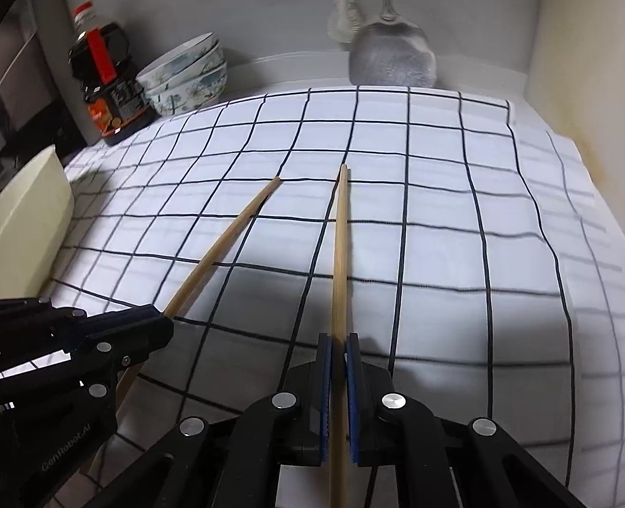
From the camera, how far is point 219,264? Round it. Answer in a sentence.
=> Seen from the camera, point 219,264 lies at a depth of 17 centimetres.
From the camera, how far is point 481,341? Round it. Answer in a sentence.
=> Seen from the camera, point 481,341 lies at a depth of 11 centimetres.
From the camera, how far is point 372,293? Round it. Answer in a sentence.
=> Seen from the camera, point 372,293 lies at a depth of 14 centimetres.
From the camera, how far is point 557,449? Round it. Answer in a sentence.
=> Seen from the camera, point 557,449 lies at a depth of 7 centimetres.
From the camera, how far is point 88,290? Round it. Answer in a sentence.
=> Seen from the camera, point 88,290 lies at a depth of 18 centimetres.
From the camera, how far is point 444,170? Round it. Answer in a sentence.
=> Seen from the camera, point 444,170 lies at a depth of 19 centimetres.
